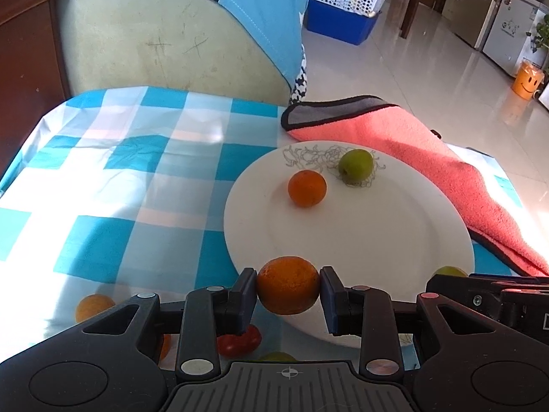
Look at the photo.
**Question:** Let's figure out how wide the green fruit seen at (357, 165) is.
**Answer:** It measures about 3.3 centimetres.

**Question:** Nearer to camera: the orange seen at (289, 283), or the green fruit seen at (357, 165)?
**Answer:** The orange is closer to the camera.

**Question:** what is distance of the white plate seen at (385, 234) to the camera
**Answer:** Looks like 25.1 centimetres.

